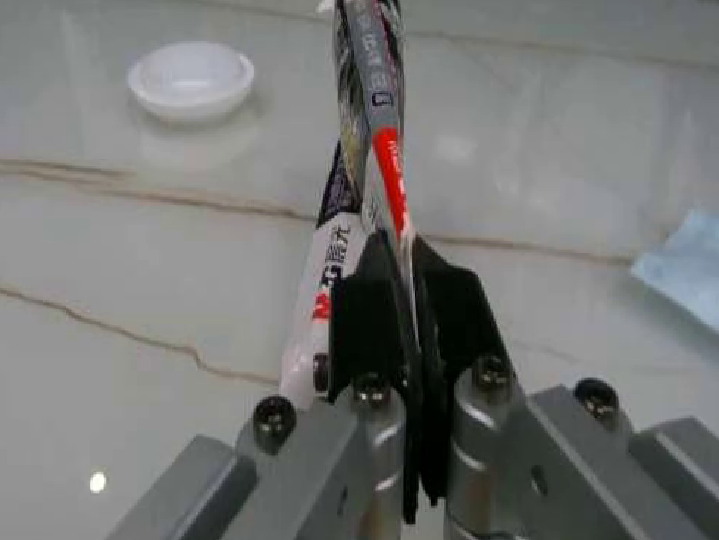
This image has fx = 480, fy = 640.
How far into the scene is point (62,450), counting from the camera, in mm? Approx. 176 millimetres.
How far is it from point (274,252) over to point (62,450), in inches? Approx. 4.7 inches.
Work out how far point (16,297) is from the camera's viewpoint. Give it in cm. Approx. 22.6 centimetres.
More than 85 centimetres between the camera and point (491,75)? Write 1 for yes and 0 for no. 0
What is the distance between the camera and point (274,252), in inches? Approx. 10.0 inches.
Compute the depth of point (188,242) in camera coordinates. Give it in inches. Approx. 10.2 inches.
